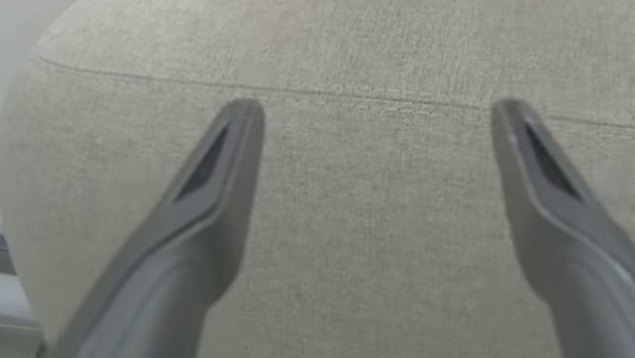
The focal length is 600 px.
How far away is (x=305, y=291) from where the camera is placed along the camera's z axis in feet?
0.960

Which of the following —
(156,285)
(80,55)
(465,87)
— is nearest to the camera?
(156,285)

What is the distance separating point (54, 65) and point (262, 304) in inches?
6.48

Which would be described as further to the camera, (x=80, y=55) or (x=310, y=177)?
(x=80, y=55)

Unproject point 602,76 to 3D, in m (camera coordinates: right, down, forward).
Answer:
(0.117, -0.041, 0.233)

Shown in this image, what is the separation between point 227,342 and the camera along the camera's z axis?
335 millimetres

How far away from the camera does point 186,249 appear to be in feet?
0.271

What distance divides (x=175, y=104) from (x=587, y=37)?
0.623 feet

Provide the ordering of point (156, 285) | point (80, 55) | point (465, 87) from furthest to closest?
point (80, 55) → point (465, 87) → point (156, 285)

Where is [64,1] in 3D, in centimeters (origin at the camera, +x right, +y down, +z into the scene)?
(-28.9, -20.3, 69.5)

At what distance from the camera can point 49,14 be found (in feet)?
2.239

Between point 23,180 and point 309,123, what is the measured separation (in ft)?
0.566

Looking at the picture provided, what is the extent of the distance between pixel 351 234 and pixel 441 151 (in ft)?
0.181

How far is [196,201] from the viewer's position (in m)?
0.087

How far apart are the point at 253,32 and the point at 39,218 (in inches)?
6.17

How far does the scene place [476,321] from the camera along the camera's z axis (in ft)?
0.878

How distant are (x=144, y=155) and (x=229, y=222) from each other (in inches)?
8.55

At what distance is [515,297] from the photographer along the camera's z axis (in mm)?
253

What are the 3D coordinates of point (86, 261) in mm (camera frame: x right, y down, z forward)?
(-120, 42, 342)

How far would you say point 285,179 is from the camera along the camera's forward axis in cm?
27.1

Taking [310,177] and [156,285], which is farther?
[310,177]

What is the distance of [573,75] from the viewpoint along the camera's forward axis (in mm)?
236
